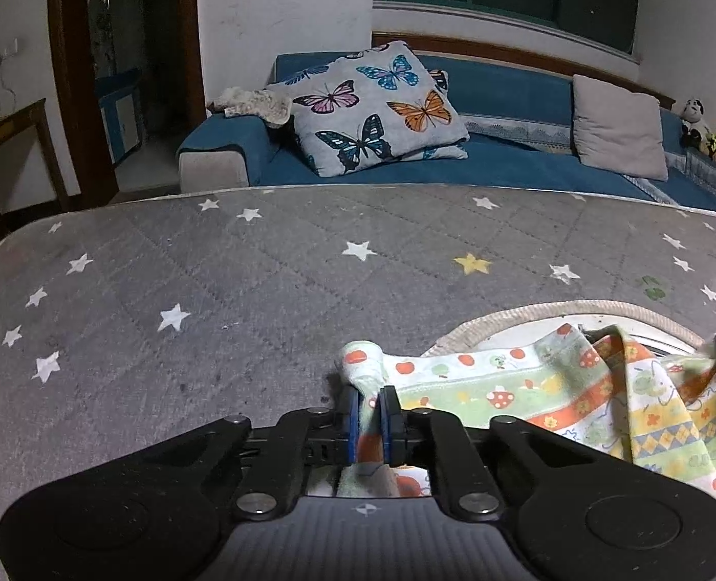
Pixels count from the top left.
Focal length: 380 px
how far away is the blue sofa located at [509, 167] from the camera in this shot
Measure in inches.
It's roughly 51.4 in from the lens.
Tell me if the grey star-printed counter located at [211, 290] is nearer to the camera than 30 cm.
yes
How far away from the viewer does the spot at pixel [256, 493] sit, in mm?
Approximately 62 mm.
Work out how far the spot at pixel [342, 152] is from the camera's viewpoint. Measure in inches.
Approximately 46.5 in.
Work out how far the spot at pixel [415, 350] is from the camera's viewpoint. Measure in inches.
Close to 8.2 in.
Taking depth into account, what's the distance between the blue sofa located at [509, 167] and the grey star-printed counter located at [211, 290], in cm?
It's about 133.4 cm.
